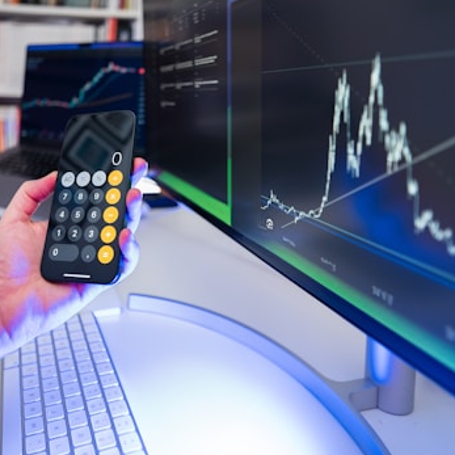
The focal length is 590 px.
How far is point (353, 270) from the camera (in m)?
0.366
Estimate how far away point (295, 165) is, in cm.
42.5
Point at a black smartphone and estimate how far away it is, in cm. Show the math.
Pixel: (89, 198)
Edges: (75, 281), (106, 112)
Span in the image = √((106 - 75)² + (281 - 112)²) = 172 px
Real span ≈ 14.4 cm
Distance = focal length × real span / span in the image = 590 × 14.4 / 172 = 49.4 cm
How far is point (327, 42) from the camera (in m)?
0.378
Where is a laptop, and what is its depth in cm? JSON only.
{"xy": [51, 113], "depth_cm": 95.9}
